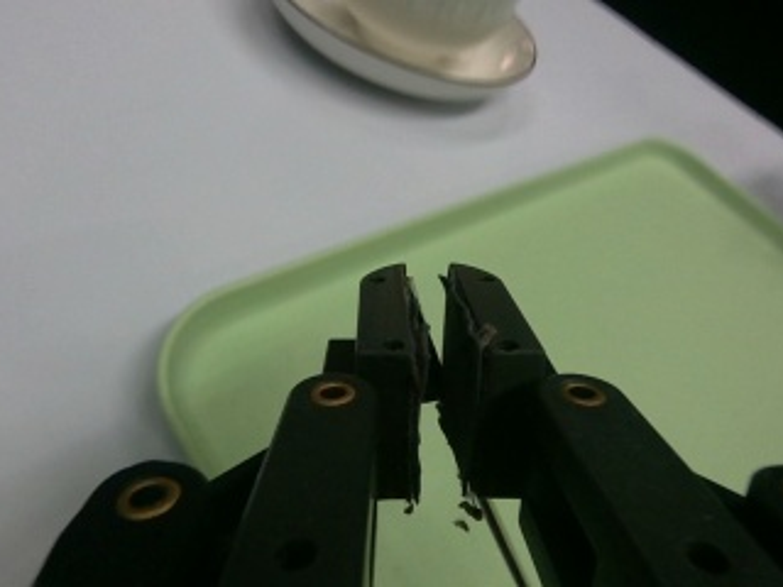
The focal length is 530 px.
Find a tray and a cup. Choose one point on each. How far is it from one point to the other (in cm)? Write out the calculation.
Tray: at (683, 304), depth: about 27.6 cm
Cup: at (446, 25), depth: about 28.6 cm
Offset across the image: about 19.4 cm
Depth offset = 28.6 - 27.6 = 1.0 cm
Distance = sqrt(offset across the image^2 + depth offset^2) = sqrt(19.4^2 + 1.0^2) = 19.4 cm
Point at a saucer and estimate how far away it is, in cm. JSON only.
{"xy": [439, 74], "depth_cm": 28.0}
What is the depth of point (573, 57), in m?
0.45
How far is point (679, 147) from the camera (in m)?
0.37
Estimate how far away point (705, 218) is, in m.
0.34
